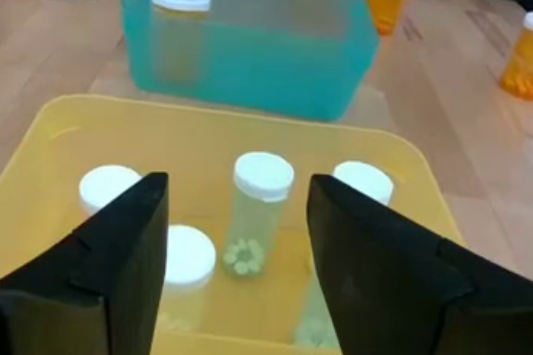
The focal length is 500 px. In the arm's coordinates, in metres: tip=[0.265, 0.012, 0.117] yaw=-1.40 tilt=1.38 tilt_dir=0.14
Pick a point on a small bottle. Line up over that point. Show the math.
Small bottle: at (263, 172)
Going straight down, the gripper lands: below the image
Gap right in the image ≈ 0.029 m
Gap up in the image ≈ 0.096 m
Image right, in the arm's axes = (cos(yaw), sin(yaw)) = (cos(-1.40), sin(-1.40)) = (0.170, -0.985)
Image up, in the arm's axes = (-sin(yaw), cos(yaw)) = (0.985, 0.170)
Move = gap right · image right + gap up · image up = 0.029 · (0.170, -0.985) + 0.096 · (0.985, 0.170) = (0.099, -0.012) m
Target = tip + move = (0.265, 0.012) + (0.099, -0.012) = (0.364, 0.000) m
Length of the move = √(0.099² + (-0.012)²) = 0.100 m
Lined up already (within 0.02 m)? 0.100 ≥ 0.02, so no
